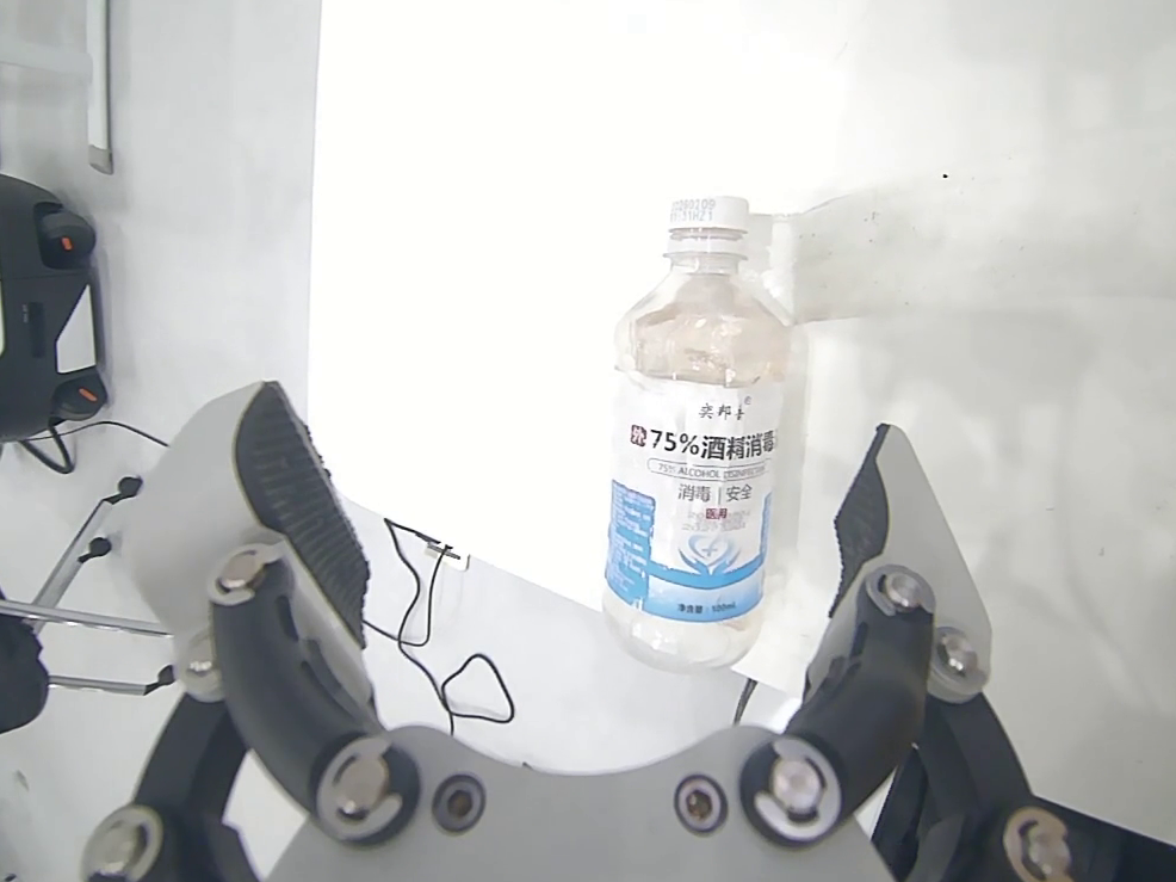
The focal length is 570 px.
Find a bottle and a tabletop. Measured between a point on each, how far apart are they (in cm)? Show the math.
Bottle: at (695, 506), depth ~ 20.5 cm
Tabletop: at (977, 124), depth ~ 19.5 cm
Difference across the image ~ 16.8 cm
Depth difference = 20.5 - 19.5 = 1.0 cm
Straight-line distance = sqrt(difference across the image**2 + depth difference**2) = sqrt(16.8**2 + 1.0**2) = 16.8 cm
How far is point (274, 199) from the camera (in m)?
1.162
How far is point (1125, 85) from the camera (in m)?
0.175
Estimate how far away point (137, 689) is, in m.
1.741
